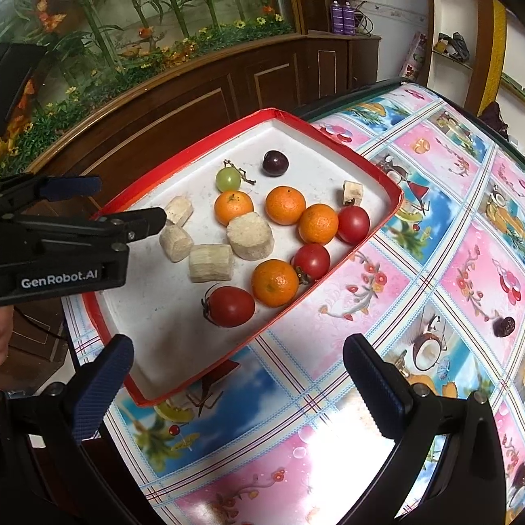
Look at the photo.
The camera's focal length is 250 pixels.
Distance (the dark grape @ [274, 162], the green grape @ [227, 178]):
5.0 cm.
the dark grape @ [274, 162] grasp width:
2.6 cm.
